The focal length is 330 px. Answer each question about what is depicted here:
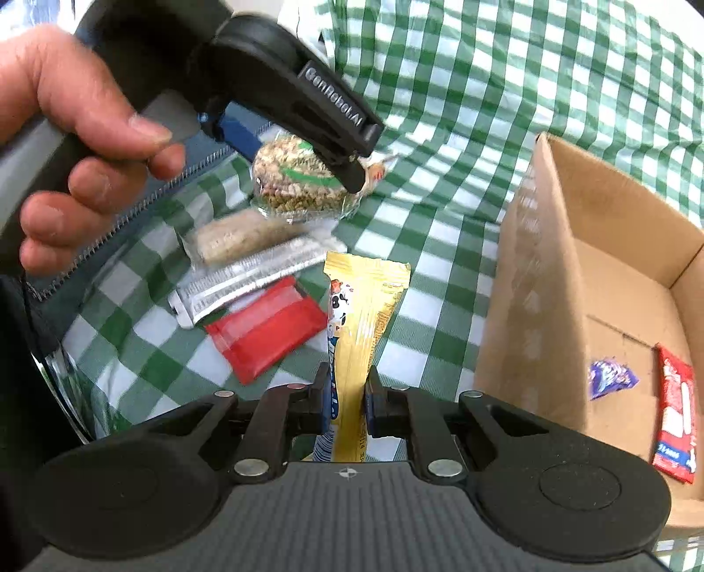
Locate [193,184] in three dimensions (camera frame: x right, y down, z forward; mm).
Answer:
(-166, -118, 309)

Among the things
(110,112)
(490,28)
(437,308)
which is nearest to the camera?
(110,112)

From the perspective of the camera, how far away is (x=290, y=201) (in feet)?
0.674

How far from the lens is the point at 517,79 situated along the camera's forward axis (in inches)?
16.11

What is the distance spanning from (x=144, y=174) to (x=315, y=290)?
0.175m

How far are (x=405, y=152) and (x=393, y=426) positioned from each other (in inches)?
17.51

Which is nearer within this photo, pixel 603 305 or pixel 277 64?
pixel 277 64

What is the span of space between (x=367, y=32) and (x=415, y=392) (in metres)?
0.598

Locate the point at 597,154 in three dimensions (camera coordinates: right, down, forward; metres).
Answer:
(0.435, -0.246, 0.415)

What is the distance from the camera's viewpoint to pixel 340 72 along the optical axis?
19.36 inches

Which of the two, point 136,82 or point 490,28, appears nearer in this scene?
point 136,82

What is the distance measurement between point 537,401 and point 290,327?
178 millimetres

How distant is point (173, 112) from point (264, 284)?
0.166 meters

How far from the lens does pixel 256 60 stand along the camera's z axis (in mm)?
95

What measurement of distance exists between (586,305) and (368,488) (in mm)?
305

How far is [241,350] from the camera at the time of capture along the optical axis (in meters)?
0.224

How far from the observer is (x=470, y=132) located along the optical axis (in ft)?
1.627

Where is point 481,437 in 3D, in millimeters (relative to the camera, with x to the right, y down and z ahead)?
(31, 33, 68)

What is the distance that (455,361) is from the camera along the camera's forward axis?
0.242 meters

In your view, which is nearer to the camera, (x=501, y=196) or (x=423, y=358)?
(x=423, y=358)

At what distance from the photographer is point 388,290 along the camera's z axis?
0.134 metres

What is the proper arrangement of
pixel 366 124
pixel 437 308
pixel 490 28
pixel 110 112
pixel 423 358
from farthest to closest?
1. pixel 490 28
2. pixel 437 308
3. pixel 423 358
4. pixel 366 124
5. pixel 110 112

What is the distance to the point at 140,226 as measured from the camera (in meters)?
0.278
